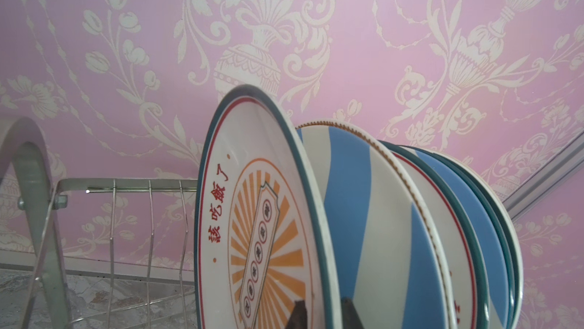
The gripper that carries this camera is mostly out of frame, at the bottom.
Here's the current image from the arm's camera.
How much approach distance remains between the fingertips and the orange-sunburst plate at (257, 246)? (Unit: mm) 60 mm
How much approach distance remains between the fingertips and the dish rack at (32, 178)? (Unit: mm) 71 mm
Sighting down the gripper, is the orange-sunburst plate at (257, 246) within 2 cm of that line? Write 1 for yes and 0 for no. 0
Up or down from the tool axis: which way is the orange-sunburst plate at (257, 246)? down
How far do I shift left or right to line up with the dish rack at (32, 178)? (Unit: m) 0.173 m left
